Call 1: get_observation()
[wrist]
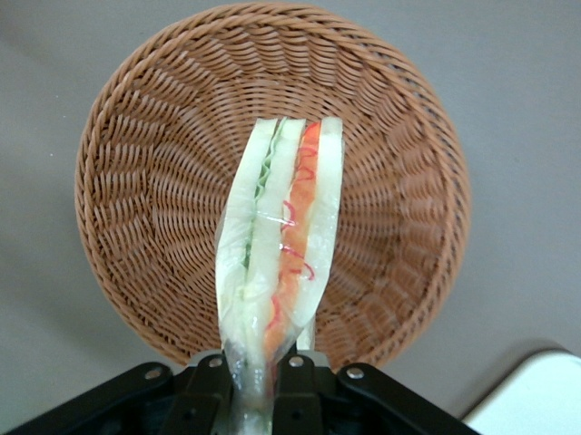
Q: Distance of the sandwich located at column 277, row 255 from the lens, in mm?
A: 144 mm from the camera.
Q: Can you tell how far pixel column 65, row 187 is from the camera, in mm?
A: Maybe 328 mm.
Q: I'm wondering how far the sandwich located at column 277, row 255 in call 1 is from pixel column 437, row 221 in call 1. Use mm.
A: Somewhere around 153 mm.
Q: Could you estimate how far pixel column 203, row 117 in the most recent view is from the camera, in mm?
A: Around 287 mm.
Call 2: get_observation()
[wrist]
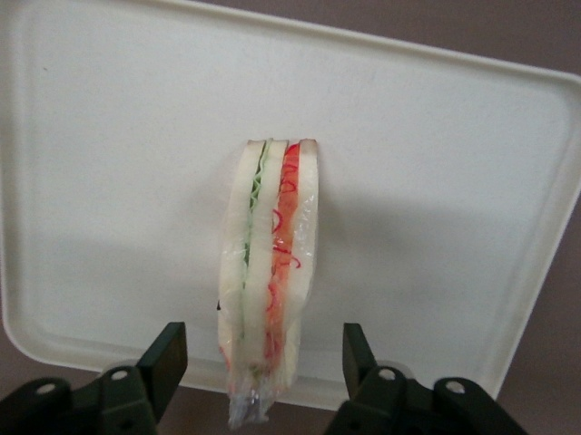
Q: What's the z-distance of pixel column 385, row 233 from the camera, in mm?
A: 246 mm from the camera.
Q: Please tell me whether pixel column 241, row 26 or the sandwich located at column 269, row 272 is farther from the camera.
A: I think pixel column 241, row 26.
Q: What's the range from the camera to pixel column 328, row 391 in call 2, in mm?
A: Somewhere near 282 mm.
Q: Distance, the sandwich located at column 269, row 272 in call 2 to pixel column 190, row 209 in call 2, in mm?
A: It comes to 100 mm.
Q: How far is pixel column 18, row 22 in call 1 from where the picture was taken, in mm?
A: It's 296 mm away.
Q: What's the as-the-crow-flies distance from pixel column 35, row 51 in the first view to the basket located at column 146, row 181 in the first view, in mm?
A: Estimated: 145 mm.
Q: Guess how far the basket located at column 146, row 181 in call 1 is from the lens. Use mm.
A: Close to 306 mm.
